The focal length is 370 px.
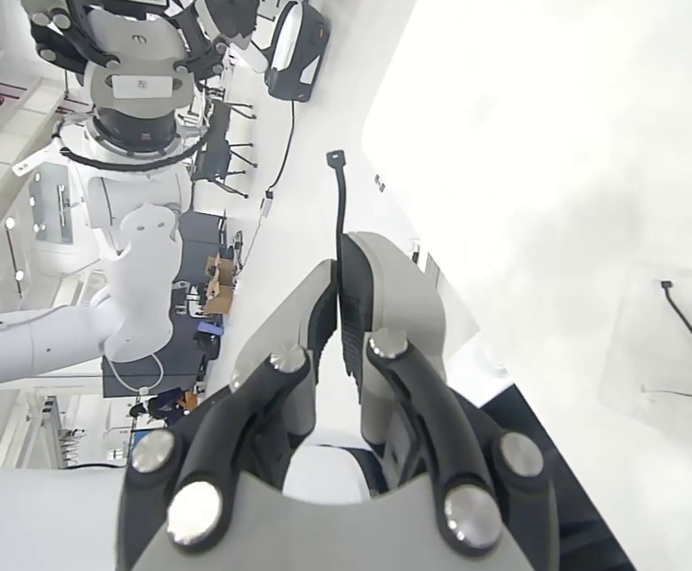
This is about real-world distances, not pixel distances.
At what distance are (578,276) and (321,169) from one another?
249.6 cm

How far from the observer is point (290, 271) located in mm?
3034

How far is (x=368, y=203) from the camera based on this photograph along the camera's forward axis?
198.8cm

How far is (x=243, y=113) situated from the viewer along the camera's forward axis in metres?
4.67

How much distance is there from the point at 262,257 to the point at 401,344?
3.85 m

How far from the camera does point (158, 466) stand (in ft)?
0.23

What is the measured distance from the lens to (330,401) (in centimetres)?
212.6

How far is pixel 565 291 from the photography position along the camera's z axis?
30.4 cm

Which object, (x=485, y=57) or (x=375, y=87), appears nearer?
(x=485, y=57)

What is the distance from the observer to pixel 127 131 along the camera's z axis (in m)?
0.28

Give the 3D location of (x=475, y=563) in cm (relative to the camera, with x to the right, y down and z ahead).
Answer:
(1.9, 4.0, 5.7)

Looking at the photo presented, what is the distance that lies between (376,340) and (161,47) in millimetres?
279

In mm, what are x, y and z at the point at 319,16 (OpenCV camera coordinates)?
(-198, -2018, 2553)

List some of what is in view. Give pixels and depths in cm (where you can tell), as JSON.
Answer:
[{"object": "table", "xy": [604, 53], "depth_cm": 28.3}, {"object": "zip tie", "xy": [341, 211]}]

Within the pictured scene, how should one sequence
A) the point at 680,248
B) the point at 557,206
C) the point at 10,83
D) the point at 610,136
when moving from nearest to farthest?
the point at 680,248 < the point at 610,136 < the point at 557,206 < the point at 10,83

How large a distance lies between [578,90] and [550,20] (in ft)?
0.28

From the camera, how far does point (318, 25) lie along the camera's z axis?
2.53 meters

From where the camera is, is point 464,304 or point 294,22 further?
point 294,22
